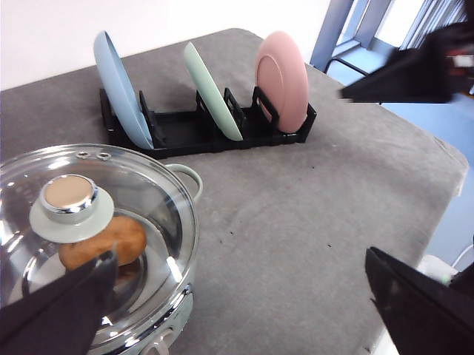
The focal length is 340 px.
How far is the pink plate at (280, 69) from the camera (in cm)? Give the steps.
Actual size ≈ 16.9 cm
Opposite edges: (264, 40), (304, 120)
Apparent size = √((304 - 264)² + (120 - 40)²) = 89 px
Depth = focal length × actual size / apparent size = 340 × 16.9 / 89 = 64.6 cm
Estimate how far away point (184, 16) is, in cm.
92.1
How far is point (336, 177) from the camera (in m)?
0.69
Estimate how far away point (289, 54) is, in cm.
58.8
